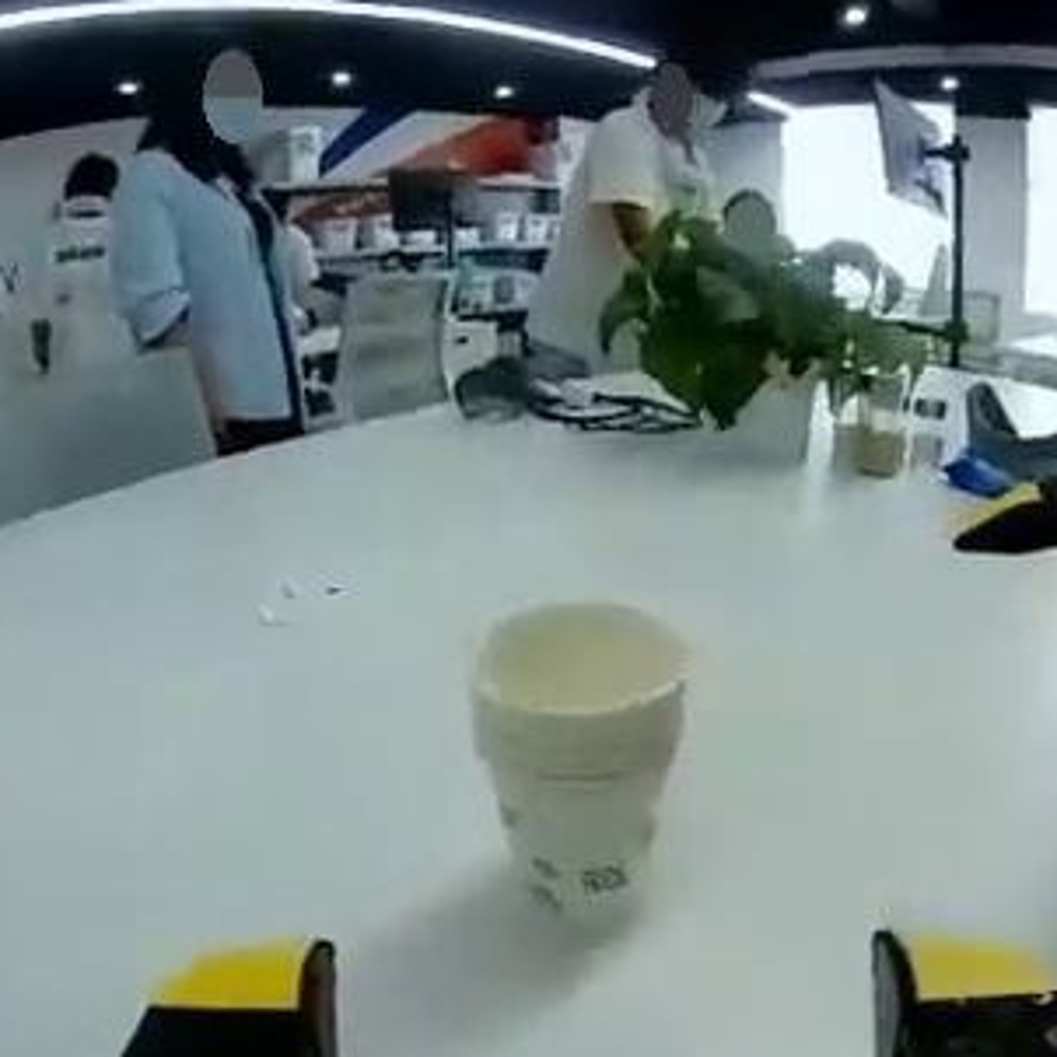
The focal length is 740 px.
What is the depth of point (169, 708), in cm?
41.1
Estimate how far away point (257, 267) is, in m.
1.265
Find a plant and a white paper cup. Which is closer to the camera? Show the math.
Plant: pixel (729, 320), depth ≈ 75.6 cm
White paper cup: pixel (579, 684), depth ≈ 26.0 cm
Compare the depths: 26.0 < 75.6
Answer: white paper cup
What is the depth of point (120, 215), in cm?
103.9
